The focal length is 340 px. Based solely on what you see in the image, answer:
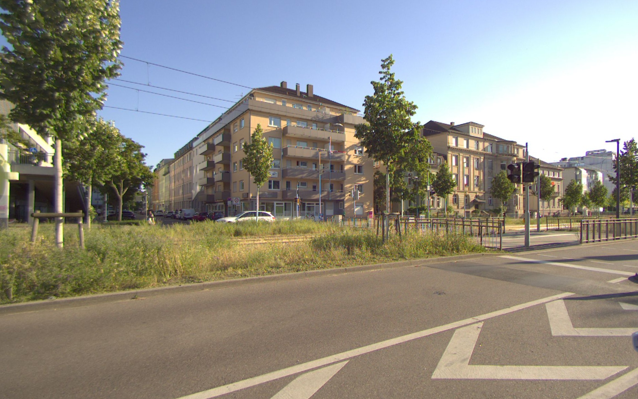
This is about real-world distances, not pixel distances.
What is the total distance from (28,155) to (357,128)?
41.4m

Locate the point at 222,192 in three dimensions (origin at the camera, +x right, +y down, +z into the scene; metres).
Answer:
(-14.13, -1.03, 49.44)

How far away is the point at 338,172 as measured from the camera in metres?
49.1

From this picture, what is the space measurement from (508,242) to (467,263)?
564 cm

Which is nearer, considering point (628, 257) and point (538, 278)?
point (538, 278)

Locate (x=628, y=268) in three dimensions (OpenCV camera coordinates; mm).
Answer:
(7473, 1601, 7973)

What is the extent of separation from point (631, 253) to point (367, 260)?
354 inches

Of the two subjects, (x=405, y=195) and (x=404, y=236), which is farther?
(x=405, y=195)

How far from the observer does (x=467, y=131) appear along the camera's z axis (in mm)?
68996

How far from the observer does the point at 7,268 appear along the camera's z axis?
5.86 metres

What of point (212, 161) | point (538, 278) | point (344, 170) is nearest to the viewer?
point (538, 278)

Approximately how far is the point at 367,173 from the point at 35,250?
4788cm

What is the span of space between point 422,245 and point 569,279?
399cm

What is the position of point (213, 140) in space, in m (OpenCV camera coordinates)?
(-16.44, -8.88, 52.49)

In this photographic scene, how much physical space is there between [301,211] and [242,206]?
829 centimetres

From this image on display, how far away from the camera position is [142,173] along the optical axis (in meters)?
38.1

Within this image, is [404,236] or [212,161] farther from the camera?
[212,161]

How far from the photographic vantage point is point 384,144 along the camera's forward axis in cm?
1104

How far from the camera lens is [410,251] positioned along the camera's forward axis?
955 cm

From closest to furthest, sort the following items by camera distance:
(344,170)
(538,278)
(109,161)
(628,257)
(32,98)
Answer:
(32,98) → (538,278) → (628,257) → (109,161) → (344,170)

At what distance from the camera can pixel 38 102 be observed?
238 inches

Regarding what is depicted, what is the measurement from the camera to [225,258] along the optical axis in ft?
26.6

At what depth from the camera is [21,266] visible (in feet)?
18.8
